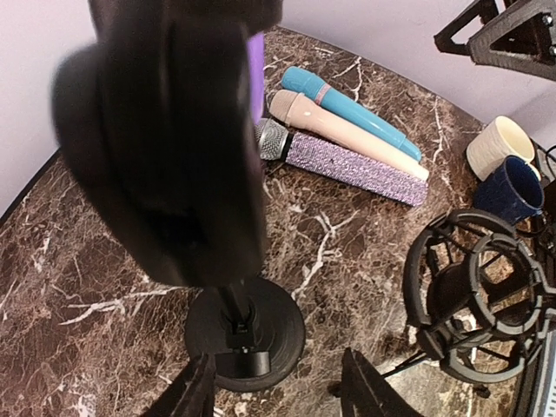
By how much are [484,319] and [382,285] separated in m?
0.214

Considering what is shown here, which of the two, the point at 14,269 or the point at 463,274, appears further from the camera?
the point at 14,269

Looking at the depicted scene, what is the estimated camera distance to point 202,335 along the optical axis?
25.2 centimetres

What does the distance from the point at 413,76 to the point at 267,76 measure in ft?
1.162

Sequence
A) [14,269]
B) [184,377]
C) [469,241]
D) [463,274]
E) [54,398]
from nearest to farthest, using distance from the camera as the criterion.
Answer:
[184,377] < [463,274] < [54,398] < [14,269] < [469,241]

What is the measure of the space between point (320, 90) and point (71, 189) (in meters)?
0.365

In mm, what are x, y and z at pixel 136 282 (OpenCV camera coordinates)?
(-138, 76, 281)

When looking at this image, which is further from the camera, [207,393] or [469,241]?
[469,241]

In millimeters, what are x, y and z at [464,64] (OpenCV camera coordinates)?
(408, -305, 484)

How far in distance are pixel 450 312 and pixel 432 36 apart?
1.971ft

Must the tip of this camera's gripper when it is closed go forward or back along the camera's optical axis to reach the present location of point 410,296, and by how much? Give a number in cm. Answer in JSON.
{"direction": "forward", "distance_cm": 3.1}

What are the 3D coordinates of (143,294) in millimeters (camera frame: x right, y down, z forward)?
(-129, 86, 277)

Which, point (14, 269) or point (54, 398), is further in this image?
point (14, 269)

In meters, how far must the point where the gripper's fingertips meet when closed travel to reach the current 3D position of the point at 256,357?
0.044

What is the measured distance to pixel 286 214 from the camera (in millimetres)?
339

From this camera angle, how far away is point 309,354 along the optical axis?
0.267 meters

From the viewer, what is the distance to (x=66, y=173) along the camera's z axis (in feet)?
1.094

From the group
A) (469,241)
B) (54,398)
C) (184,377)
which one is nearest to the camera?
(184,377)

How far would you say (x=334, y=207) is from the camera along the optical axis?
351mm

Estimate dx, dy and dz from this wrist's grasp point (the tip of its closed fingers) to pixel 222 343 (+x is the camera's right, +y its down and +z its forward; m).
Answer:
(-0.046, 0.067, 0.157)

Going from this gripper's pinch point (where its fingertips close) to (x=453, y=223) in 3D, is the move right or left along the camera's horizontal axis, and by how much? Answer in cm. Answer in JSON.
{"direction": "right", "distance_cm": 9.6}

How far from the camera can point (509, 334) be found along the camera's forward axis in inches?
3.72

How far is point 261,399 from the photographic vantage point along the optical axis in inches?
9.48

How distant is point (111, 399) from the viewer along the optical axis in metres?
0.220

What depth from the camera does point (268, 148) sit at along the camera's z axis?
34.0cm

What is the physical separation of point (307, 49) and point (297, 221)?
0.371m

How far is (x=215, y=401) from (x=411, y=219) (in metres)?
0.309
